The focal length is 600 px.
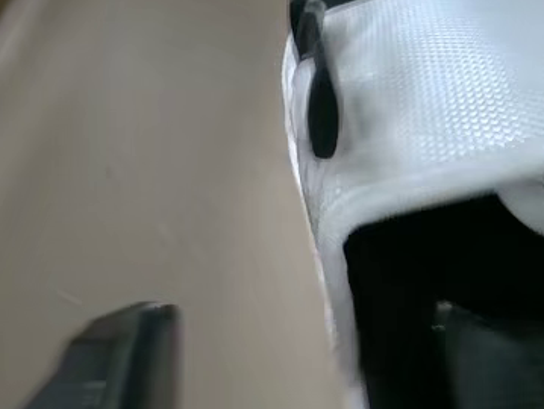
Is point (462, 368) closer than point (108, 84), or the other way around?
point (462, 368)

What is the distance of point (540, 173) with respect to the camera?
0.09 m

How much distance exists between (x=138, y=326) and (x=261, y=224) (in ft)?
0.28

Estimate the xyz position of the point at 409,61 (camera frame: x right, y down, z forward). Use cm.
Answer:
(2.6, -2.7, 11.7)

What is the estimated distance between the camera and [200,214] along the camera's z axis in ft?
0.56

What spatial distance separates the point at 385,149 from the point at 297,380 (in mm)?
58

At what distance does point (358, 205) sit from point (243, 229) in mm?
75

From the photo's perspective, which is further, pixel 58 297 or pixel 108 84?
pixel 108 84

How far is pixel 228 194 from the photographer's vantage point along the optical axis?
0.567 ft

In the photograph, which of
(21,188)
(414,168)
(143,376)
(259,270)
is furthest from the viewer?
(21,188)

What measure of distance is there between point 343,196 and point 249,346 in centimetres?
5.9

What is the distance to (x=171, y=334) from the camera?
0.289 feet

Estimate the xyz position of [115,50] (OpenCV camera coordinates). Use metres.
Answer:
(-0.062, -0.061, 0.240)

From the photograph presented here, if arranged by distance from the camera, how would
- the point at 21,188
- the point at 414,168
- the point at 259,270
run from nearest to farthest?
the point at 414,168
the point at 259,270
the point at 21,188

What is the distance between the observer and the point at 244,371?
0.435 ft

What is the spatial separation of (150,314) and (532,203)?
0.06 m

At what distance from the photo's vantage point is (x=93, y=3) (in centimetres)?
27.1

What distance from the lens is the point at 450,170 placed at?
0.09m

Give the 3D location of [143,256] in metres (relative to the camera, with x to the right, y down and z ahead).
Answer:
(-0.036, 0.015, 0.164)

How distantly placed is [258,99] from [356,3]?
2.28 inches

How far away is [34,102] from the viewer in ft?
0.75

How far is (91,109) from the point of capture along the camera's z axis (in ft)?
0.71

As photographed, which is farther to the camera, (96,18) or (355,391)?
(96,18)
